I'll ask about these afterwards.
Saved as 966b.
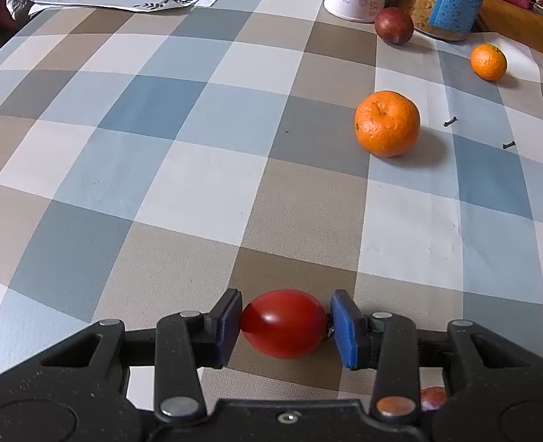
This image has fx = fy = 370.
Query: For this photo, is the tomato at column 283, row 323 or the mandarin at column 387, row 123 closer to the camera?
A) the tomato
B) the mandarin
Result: A)
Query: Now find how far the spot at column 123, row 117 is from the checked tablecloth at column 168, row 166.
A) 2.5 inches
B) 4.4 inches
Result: A)
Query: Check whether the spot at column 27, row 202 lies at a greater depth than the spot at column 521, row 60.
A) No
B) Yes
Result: A)
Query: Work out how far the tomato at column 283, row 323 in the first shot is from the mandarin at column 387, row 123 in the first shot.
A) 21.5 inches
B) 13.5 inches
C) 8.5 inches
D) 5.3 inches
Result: D)
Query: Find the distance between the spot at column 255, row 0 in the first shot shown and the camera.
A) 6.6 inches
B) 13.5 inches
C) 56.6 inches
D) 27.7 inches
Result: B)
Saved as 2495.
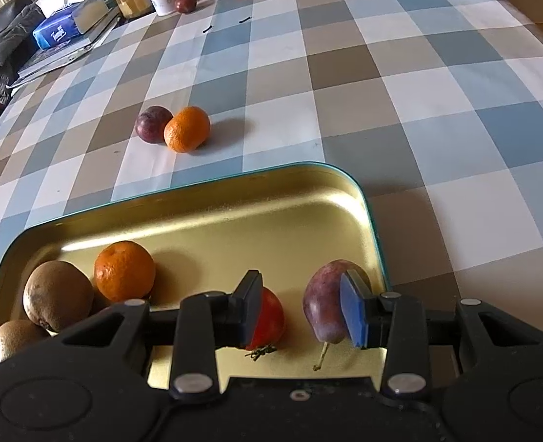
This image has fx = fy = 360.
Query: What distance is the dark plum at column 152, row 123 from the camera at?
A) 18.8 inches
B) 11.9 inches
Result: B)
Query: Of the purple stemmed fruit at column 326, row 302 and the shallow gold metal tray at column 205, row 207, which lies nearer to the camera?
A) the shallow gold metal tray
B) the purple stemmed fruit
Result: B)
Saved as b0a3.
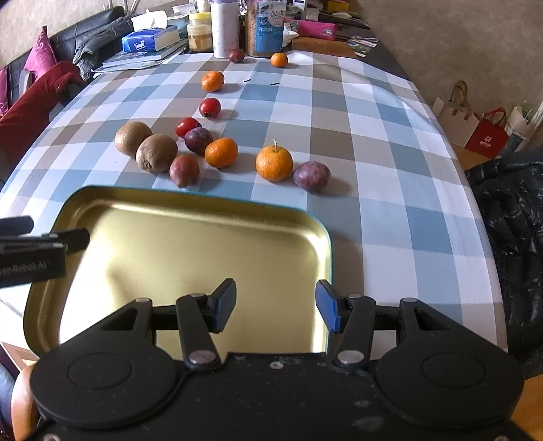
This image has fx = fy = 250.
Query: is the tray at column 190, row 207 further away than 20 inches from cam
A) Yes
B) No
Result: B)
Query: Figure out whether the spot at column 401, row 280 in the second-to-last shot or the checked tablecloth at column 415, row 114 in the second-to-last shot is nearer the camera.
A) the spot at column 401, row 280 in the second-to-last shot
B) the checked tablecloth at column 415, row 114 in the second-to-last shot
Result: A)
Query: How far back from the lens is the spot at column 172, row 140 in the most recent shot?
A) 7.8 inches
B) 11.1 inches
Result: B)
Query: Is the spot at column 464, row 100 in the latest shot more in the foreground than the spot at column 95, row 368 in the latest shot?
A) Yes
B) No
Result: B)
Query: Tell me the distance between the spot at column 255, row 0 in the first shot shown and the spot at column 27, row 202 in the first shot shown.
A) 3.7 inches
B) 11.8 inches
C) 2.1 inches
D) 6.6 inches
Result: B)
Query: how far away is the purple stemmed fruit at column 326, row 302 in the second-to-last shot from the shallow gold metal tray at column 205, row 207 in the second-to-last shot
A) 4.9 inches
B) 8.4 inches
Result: A)
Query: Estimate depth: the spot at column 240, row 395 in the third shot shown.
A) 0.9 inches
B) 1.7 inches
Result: B)
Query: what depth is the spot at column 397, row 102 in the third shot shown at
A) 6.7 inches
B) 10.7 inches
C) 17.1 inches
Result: C)
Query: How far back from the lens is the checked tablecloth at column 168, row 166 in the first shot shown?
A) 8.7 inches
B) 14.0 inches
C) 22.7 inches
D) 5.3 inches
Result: A)
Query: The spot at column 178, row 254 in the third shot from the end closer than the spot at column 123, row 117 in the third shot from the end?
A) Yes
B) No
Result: A)
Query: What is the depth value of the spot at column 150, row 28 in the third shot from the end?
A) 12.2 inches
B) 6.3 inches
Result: A)
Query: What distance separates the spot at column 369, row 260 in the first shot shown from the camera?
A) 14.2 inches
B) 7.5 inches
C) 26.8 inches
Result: B)
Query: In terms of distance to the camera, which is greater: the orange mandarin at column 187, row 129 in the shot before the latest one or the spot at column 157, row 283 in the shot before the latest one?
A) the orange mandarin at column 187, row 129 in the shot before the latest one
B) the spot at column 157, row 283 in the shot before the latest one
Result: A)
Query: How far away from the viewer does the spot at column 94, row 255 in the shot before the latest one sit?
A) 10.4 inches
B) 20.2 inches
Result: A)
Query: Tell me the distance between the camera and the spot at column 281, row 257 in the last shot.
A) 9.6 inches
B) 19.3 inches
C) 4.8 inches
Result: A)
